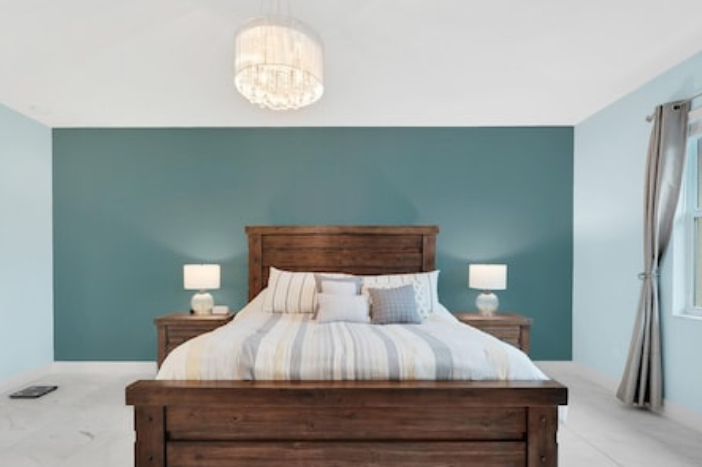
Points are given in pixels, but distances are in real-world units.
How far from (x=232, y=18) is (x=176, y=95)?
50.5 inches

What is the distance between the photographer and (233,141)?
166 inches

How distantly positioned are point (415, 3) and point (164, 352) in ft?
10.7

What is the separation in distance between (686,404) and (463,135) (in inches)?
112

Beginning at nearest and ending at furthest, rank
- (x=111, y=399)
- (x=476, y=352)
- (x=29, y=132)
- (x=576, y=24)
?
(x=476, y=352)
(x=576, y=24)
(x=111, y=399)
(x=29, y=132)

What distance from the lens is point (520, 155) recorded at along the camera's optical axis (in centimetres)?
432

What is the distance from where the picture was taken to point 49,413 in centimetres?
297

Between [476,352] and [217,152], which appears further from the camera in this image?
[217,152]

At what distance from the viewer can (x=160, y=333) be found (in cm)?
356

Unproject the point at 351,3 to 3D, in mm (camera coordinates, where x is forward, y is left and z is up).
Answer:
(2312, 5, 1212)

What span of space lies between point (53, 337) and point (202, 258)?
1704 millimetres

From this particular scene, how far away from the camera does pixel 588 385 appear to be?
3.77 metres

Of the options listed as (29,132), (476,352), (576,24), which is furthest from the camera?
(29,132)

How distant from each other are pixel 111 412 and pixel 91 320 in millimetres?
1432

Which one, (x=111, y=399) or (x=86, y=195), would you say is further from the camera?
(x=86, y=195)

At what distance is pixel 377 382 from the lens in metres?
1.81

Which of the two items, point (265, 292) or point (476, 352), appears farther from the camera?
point (265, 292)

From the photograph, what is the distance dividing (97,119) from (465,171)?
11.8ft

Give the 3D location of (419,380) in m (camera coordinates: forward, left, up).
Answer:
(1.84, -0.30, -0.67)

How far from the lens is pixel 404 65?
3.00 m

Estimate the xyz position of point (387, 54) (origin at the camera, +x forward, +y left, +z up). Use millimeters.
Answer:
(2855, -235, 1171)

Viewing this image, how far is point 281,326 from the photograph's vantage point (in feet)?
8.43

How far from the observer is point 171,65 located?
9.72ft
